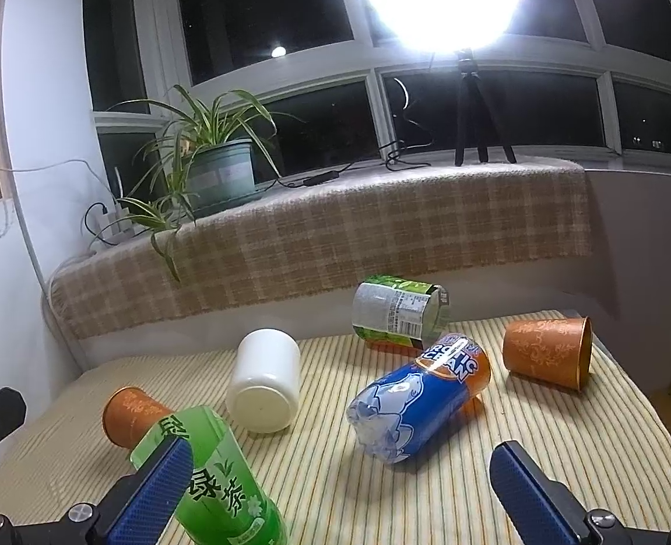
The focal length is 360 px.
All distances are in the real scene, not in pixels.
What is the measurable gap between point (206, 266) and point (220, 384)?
0.594 ft

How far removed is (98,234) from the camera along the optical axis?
709mm

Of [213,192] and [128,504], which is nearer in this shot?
[128,504]

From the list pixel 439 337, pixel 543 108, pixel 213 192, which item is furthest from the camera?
pixel 543 108

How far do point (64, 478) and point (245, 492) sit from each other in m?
0.316

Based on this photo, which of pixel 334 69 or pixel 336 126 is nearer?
pixel 334 69

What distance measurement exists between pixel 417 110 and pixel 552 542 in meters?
1.312

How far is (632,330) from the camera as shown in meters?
0.485

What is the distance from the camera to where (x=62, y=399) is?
471mm

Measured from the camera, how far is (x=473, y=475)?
0.236 metres

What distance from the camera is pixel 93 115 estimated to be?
2.445 feet

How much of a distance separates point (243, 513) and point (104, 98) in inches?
50.75

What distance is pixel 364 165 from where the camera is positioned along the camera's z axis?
1.238 metres

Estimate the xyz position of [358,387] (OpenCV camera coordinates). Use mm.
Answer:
(26, 128, 387)

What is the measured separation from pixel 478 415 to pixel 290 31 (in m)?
1.325

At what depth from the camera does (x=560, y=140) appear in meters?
1.144

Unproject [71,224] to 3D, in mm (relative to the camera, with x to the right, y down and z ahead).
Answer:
(-607, -139, 667)

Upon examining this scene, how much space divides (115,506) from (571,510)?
11.0cm

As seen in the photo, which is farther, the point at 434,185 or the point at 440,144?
the point at 440,144

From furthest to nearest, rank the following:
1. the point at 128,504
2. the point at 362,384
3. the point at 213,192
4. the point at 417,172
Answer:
the point at 213,192 > the point at 417,172 > the point at 362,384 > the point at 128,504

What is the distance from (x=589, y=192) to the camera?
1.403 ft

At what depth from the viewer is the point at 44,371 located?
0.528 meters

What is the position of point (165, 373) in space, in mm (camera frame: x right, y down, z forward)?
(-263, 147, 492)
